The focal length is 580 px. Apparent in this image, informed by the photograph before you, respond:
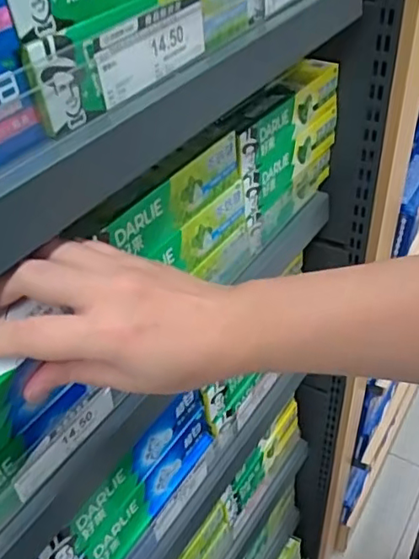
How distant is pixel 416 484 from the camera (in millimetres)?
1509

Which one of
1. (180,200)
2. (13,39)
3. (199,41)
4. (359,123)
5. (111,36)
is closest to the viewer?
(13,39)

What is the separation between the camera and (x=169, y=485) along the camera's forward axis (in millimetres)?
620

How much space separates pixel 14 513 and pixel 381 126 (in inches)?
21.34

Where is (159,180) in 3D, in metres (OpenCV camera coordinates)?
(-0.038, -0.076, 0.456)

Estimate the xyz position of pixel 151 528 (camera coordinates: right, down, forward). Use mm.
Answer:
(-63, 267, 597)

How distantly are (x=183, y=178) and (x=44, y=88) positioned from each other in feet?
0.584

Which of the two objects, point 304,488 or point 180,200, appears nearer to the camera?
point 180,200

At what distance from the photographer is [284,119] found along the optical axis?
0.570 metres

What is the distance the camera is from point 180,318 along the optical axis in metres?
0.326

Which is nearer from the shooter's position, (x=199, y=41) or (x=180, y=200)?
(x=199, y=41)

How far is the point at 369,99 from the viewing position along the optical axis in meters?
0.653

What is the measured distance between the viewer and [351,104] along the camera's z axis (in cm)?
66.0

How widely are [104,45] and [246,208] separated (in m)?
0.261

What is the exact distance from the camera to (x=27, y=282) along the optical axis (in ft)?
0.995

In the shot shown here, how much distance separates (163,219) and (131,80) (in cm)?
13.3

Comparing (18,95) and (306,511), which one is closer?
(18,95)

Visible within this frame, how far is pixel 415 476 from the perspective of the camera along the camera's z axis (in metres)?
1.518

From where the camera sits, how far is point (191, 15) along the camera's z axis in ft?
1.249

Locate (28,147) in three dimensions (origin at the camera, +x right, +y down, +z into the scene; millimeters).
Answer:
(-95, -69, 312)

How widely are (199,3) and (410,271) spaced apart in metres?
0.215

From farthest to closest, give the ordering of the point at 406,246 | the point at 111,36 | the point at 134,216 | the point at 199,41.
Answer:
the point at 406,246, the point at 134,216, the point at 199,41, the point at 111,36

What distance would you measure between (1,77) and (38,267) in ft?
0.308
